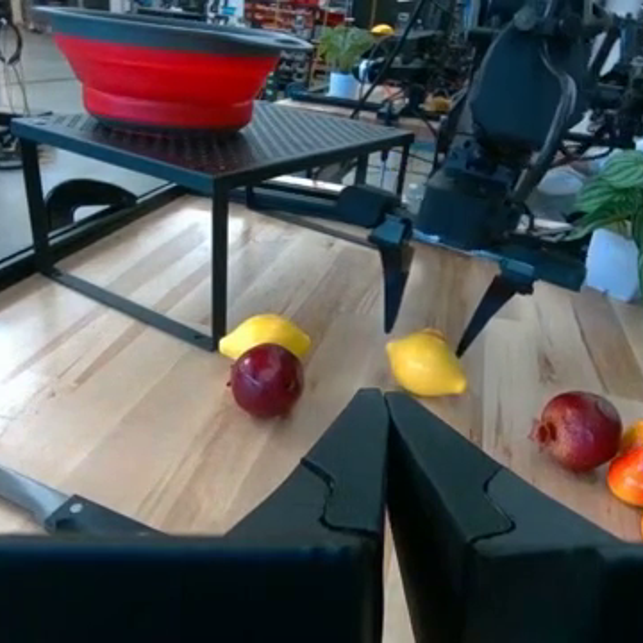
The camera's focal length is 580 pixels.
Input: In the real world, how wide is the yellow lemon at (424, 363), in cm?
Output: 4.5 centimeters.
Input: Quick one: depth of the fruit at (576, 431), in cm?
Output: 35.5 centimeters.
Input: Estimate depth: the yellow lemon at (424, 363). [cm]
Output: 41.3 centimeters.
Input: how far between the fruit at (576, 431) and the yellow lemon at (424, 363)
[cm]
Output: 10.9 centimeters.
